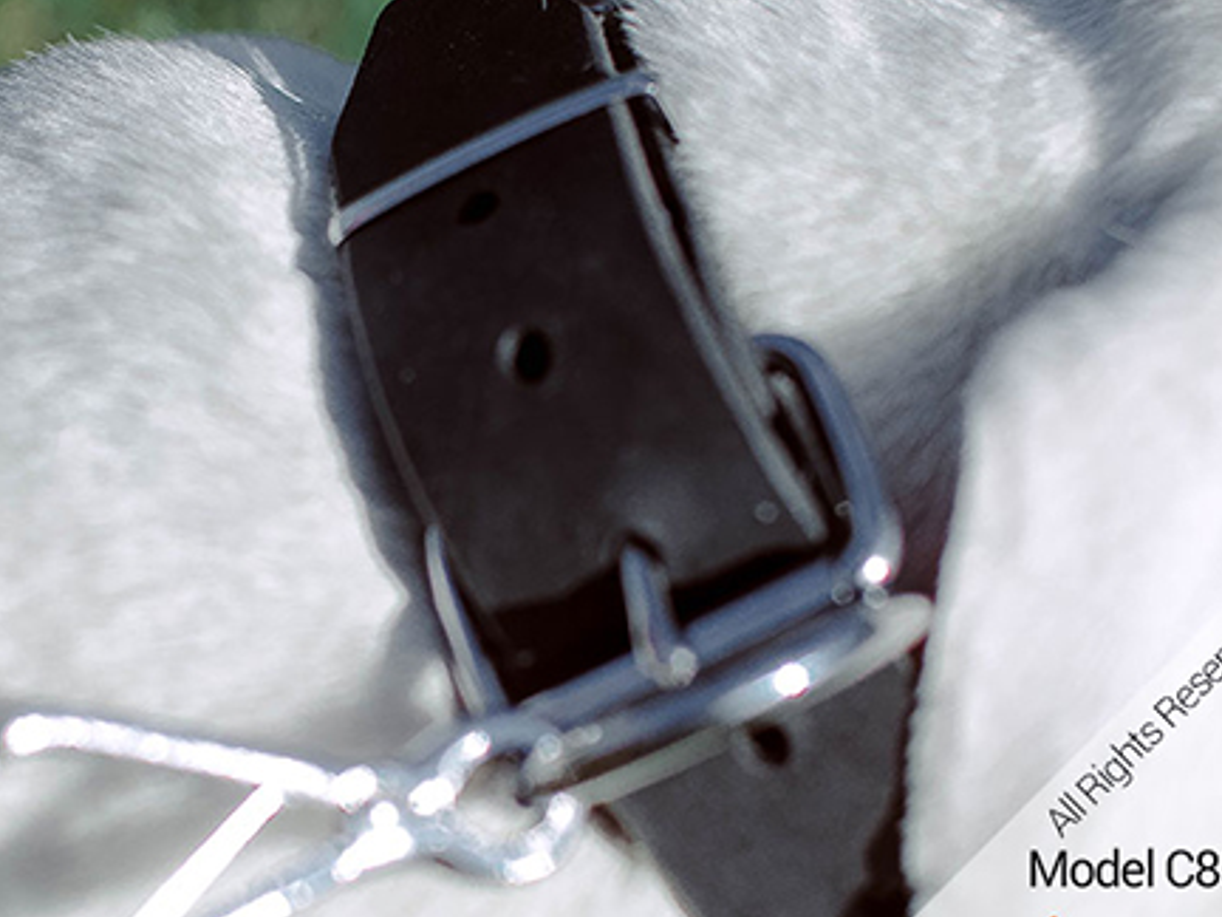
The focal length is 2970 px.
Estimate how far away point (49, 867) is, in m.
0.33
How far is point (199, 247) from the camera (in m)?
0.33
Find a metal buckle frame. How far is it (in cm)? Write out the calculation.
Pixel: (722, 643)
Edge pixels: (524, 768), (898, 525)
Apparent size = sqrt((898 - 524)^2 + (768 - 525)^2) = 446 px
Physical size ≈ 4.5 cm
Distance = focal length * physical size / apparent size = 2970 * 4.5 / 446 = 30.0 cm
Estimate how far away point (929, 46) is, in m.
0.33
